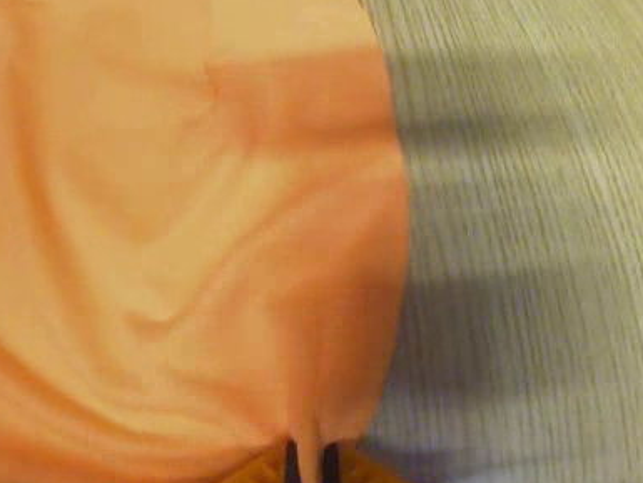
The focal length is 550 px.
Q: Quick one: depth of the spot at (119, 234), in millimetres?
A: Approximately 173 millimetres.
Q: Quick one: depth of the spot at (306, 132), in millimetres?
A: Approximately 184 millimetres.
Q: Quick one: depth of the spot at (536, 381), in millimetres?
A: Approximately 149 millimetres.
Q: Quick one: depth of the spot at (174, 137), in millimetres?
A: Approximately 188 millimetres.
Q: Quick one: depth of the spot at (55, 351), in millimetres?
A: Approximately 154 millimetres.
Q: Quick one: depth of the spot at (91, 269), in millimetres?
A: Approximately 167 millimetres.
